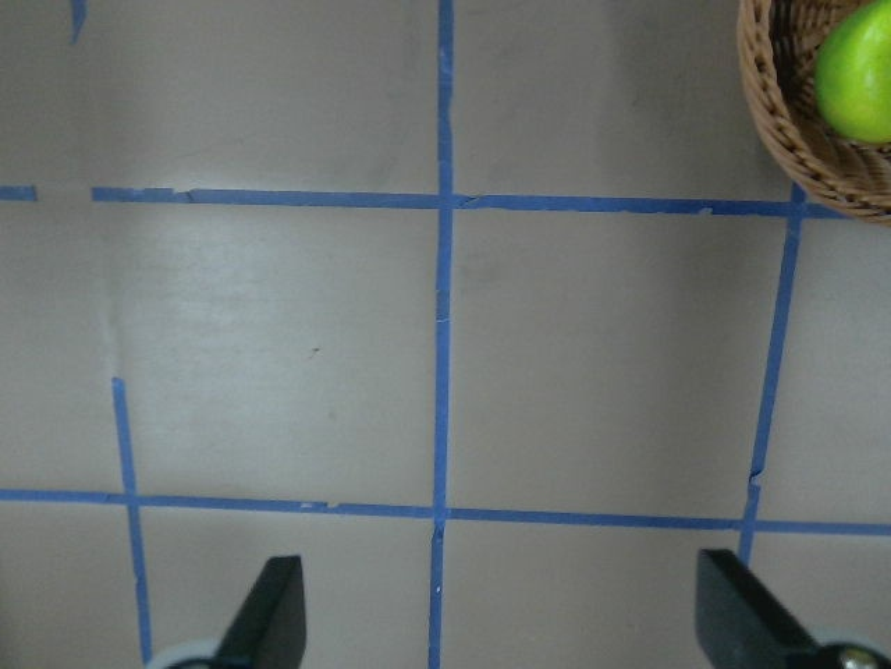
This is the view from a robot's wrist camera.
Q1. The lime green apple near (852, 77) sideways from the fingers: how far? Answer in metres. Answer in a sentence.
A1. The horizontal offset in the image from the tool tip to the lime green apple near (852, 77) is 0.208 metres right.

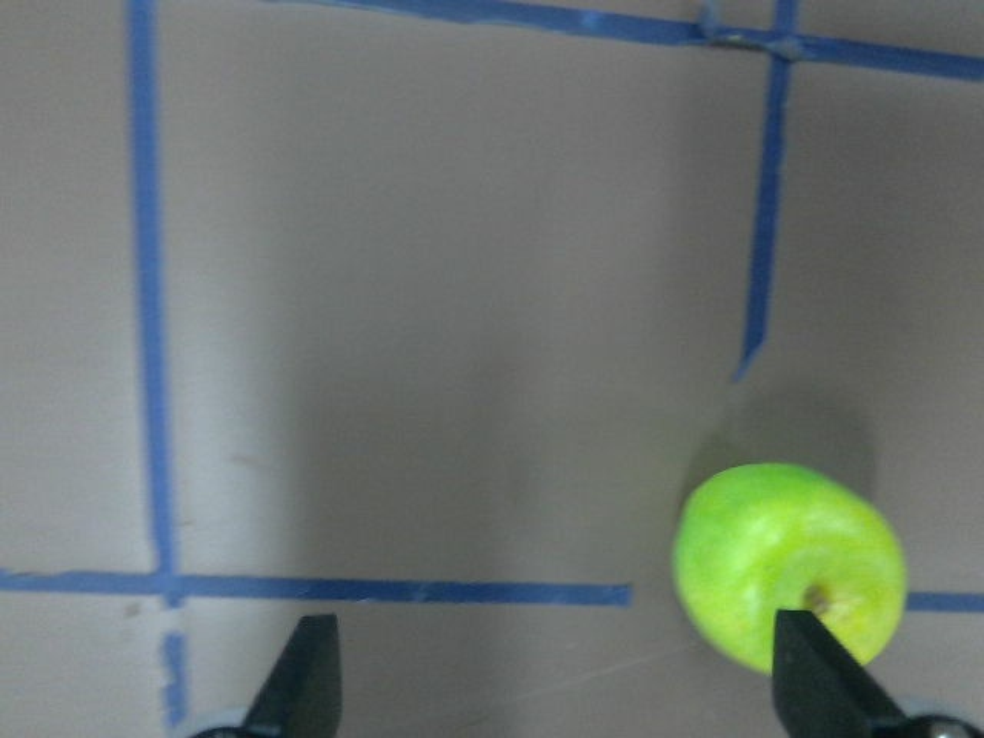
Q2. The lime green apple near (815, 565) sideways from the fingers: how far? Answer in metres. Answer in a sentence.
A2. The horizontal offset in the image from the tool tip to the lime green apple near (815, 565) is 0.117 metres right.

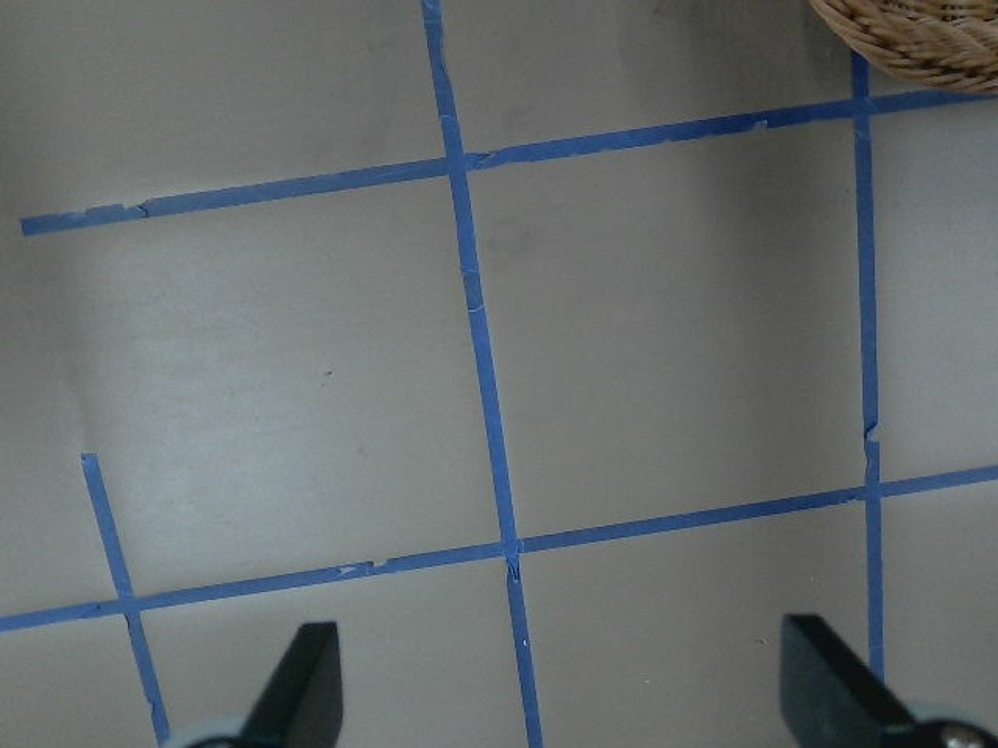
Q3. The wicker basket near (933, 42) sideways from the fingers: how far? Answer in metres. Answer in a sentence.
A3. The horizontal offset in the image from the tool tip to the wicker basket near (933, 42) is 0.203 metres right.

